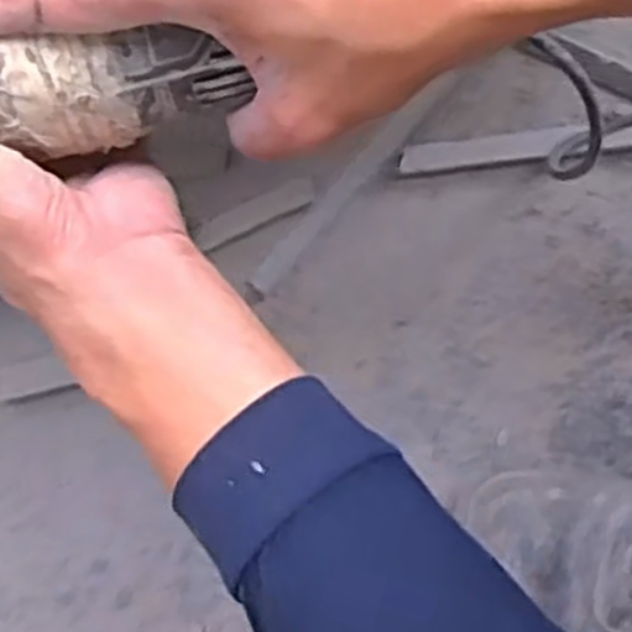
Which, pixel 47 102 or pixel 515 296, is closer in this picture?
pixel 47 102

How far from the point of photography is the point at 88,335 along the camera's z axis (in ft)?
1.127

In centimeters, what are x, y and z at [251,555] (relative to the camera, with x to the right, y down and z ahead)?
(-2.1, 7.9, 33.1)

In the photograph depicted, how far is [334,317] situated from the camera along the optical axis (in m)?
0.670

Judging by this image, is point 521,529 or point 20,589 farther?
point 20,589

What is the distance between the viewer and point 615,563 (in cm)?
57.2

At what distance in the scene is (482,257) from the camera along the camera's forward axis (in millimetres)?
676

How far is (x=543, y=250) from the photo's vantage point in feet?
2.202

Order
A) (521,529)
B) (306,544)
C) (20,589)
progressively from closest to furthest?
(306,544)
(521,529)
(20,589)

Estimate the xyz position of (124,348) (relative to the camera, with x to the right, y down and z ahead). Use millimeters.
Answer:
(-66, 11, 344)

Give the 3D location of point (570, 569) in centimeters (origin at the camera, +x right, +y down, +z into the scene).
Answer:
(14.8, 14.6, 58.0)

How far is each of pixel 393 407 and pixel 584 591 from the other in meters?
0.163

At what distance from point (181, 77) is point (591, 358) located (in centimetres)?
40.2

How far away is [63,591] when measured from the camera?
0.648m

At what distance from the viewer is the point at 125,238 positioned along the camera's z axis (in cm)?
35.2

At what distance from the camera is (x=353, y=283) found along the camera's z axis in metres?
0.676

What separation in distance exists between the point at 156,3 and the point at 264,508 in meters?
0.171

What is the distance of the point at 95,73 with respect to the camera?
34.6 cm

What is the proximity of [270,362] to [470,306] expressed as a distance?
343mm

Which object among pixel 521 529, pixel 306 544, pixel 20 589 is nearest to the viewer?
pixel 306 544

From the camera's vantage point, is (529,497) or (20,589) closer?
(529,497)

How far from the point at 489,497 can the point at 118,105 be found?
35.1cm

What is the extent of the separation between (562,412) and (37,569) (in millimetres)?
355
